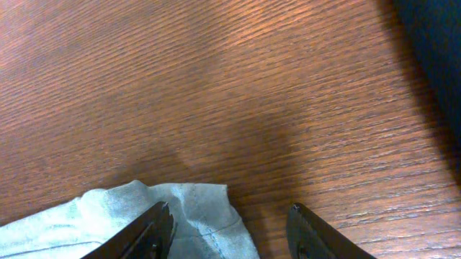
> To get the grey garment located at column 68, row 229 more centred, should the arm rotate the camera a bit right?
no
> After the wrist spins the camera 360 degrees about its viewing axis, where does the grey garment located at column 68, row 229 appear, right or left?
left
